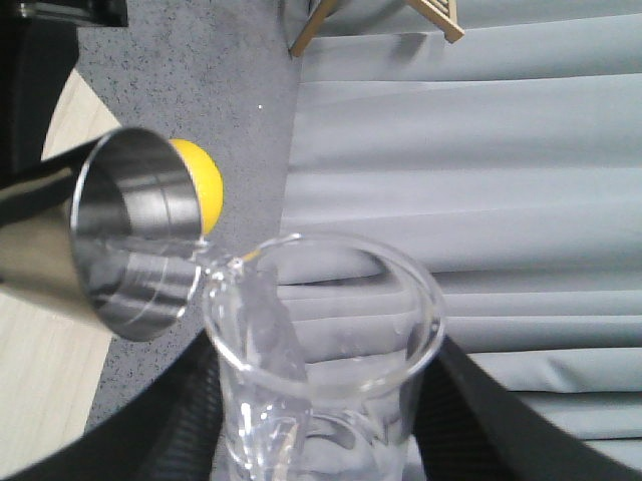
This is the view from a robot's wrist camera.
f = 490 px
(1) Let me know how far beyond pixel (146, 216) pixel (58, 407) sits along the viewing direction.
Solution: 15.0 centimetres
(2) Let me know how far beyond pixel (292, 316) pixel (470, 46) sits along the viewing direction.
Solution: 68.0 centimetres
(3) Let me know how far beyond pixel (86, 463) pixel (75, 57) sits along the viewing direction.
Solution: 6.5 centimetres
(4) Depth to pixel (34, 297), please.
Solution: 9.8 centimetres
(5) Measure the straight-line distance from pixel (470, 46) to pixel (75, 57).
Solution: 77.8 centimetres
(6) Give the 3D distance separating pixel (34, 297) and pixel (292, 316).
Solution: 5.5 centimetres
